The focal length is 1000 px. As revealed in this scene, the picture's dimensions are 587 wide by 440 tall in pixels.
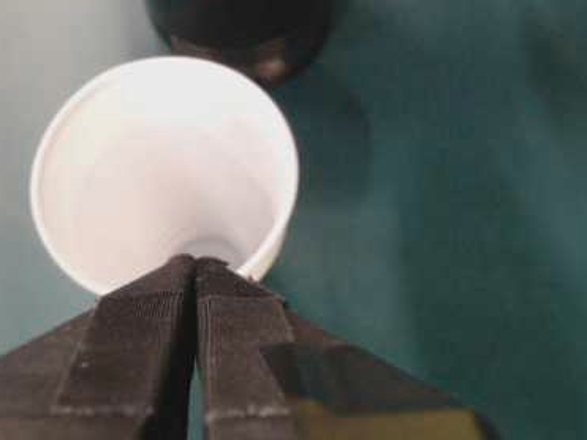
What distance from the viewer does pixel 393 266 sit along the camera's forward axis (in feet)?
1.123

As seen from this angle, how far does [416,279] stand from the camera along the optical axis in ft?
1.114

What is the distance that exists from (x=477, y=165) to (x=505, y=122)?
0.020 m

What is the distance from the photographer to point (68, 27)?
1.311 ft

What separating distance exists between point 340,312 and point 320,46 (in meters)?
0.103

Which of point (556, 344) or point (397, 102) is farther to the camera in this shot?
point (397, 102)

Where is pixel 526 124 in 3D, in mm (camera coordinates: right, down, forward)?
(83, -34, 361)

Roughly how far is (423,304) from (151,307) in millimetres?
244

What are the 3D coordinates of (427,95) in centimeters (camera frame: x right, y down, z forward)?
(4.9, -4.5, 37.0)

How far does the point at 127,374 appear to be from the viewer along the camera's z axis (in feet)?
0.255

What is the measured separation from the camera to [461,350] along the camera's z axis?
0.327 meters

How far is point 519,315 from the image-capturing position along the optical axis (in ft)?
1.085

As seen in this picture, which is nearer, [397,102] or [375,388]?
[375,388]

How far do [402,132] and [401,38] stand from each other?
4.1 centimetres

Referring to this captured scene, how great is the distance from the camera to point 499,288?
0.336 meters

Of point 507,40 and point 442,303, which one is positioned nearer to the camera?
point 442,303

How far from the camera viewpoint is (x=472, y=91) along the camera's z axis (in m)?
0.369

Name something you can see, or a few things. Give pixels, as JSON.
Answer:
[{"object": "cup", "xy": [162, 170]}]
